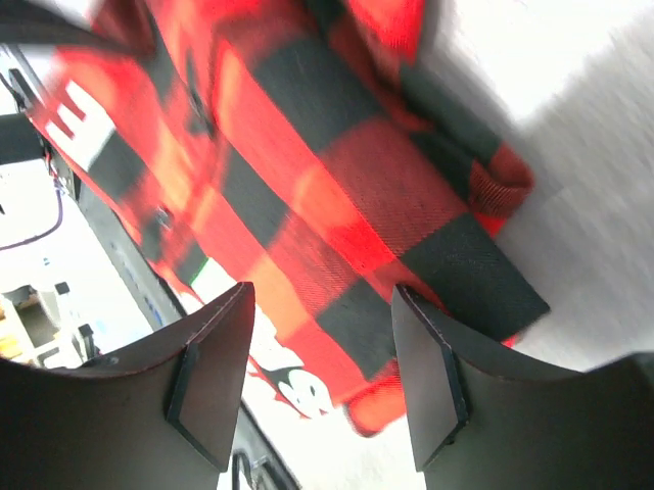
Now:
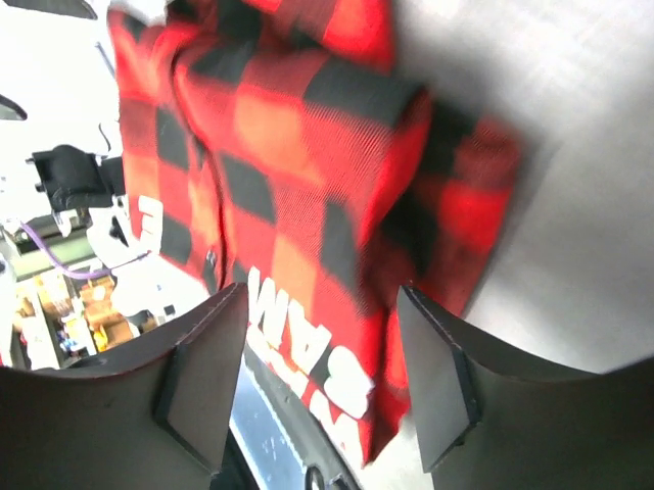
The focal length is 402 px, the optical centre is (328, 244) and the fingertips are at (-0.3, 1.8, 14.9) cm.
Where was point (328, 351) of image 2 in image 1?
[292, 368]
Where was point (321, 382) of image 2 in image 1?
[275, 381]
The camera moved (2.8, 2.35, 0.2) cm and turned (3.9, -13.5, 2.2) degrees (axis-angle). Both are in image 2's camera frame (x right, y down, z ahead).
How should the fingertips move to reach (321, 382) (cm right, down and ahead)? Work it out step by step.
Same point in image 1: (275, 381)
Lens distortion: small
Corrected for the turn = (275, 381) rotated by (-3.9, 13.5, -2.2) degrees = (376, 412)
Parallax in x = 376 - 321 = 55 px
Pixels from centre = 376 - 328 = 48 px
Depth = (focal length * move right - pixels from centre * move ahead) / parallax = (402 * 2.8 - 48 * 0.2) / 55 = (1125.6 - 9.6) / 55 = 1116 / 55 = 20.3 cm
Right of the camera = (x - centre x) * depth / focal length = (321 - 328) * 20.3 / 402 = -0.4 cm
Down from the camera = (y - centre y) * depth / focal length = (382 - 244) * 20.3 / 402 = 7.0 cm
From the fingertips = (right, down, depth) - fingertips = (-0.4, 7.0, 20.3) - (-0.3, 1.8, 14.9) = (-0.1, 5.2, 5.4) cm
Is that point where the fingertips would close? no
